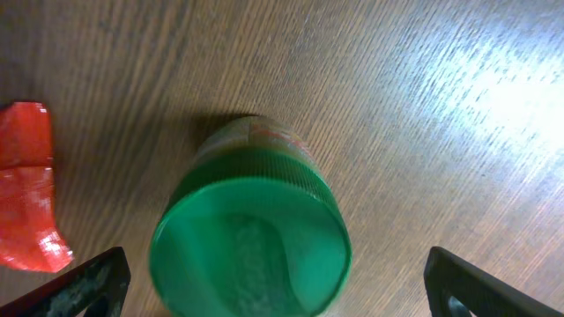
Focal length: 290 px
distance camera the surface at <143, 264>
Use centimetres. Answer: 18.8 cm
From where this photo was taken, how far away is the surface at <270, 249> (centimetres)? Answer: 9.1 cm
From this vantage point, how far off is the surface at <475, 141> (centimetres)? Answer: 17.4 cm
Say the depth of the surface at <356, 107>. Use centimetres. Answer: 16.2 cm
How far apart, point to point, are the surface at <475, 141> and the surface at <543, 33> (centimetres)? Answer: 6.5 cm
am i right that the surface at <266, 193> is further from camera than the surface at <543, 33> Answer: no
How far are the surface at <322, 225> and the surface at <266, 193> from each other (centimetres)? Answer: 2.1 cm
